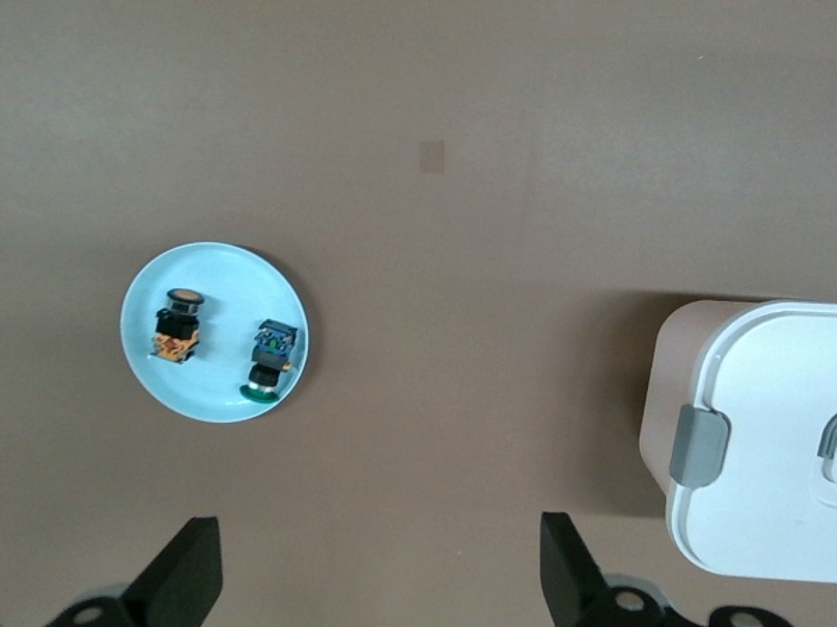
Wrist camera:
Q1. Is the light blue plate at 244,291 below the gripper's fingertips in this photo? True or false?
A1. false

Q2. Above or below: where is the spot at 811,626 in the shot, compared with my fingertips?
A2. below

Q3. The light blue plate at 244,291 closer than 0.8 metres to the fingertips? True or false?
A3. true

